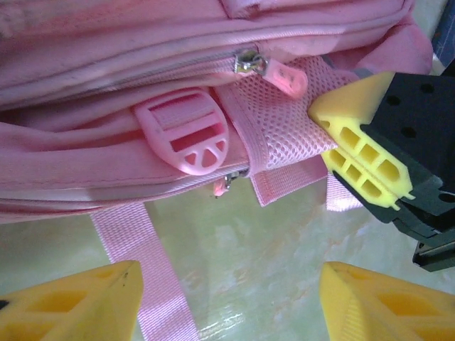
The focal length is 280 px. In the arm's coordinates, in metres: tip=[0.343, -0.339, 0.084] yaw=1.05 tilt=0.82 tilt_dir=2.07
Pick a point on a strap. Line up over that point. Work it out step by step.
Strap: pixel (125, 230)
Where the gripper would land: (172, 240)
Error right in the image ≈ -0.025 m
Error up in the image ≈ 0.005 m
Image right, in the arm's axes = (cos(yaw), sin(yaw)) = (cos(1.05), sin(1.05)) = (0.498, 0.867)
Image up, in the arm's axes = (-sin(yaw), cos(yaw)) = (-0.867, 0.498)
Move = error right × image right + error up × image up = -0.025 × (0.498, 0.867) + 0.005 × (-0.867, 0.498) = (-0.017, -0.019) m
Goal = tip + move = (0.343, -0.339) + (-0.017, -0.019) = (0.326, -0.358) m
Distance to move = √((-0.017)² + (-0.019)²) = 0.025 m
Lined up to begin with (within 0.02 m)? 0.025 ≥ 0.02, so no
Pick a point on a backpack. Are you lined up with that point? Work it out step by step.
Backpack: pixel (136, 102)
Where the gripper would land: (172, 240)
Error right in the image ≈ -0.031 m
Error up in the image ≈ 0.056 m
Image right, in the arm's axes = (cos(yaw), sin(yaw)) = (cos(1.05), sin(1.05)) = (0.498, 0.867)
Image up, in the arm's axes = (-sin(yaw), cos(yaw)) = (-0.867, 0.498)
Move = error right × image right + error up × image up = -0.031 × (0.498, 0.867) + 0.056 × (-0.867, 0.498) = (-0.064, 0.001) m
Goal = tip + move = (0.343, -0.339) + (-0.064, 0.001) = (0.279, -0.338) m
Distance to move = √((-0.064)² + 0.001²) = 0.064 m
Lined up (within 0.02 m)? 0.064 ≥ 0.02, so no
